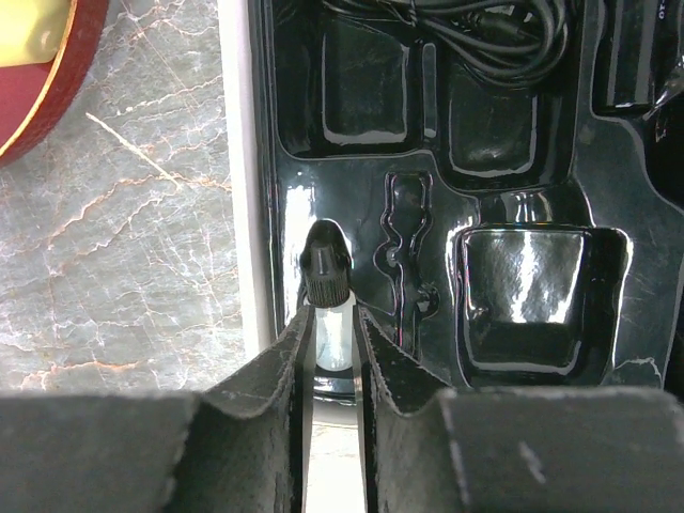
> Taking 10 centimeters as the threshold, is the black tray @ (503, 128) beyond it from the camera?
Yes
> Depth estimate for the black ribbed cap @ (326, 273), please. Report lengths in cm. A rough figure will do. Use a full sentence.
The distance from the camera to the black ribbed cap @ (326, 273) is 14 centimeters.
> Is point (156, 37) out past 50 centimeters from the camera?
No
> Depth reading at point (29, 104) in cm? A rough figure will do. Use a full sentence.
The camera sees point (29, 104) at a depth of 23 centimeters.
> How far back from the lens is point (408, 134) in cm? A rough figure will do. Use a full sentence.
The camera sees point (408, 134) at a depth of 18 centimeters.
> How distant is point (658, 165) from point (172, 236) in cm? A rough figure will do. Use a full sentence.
Measured in 3D, the distance from point (172, 236) to point (658, 165) is 22 centimeters.
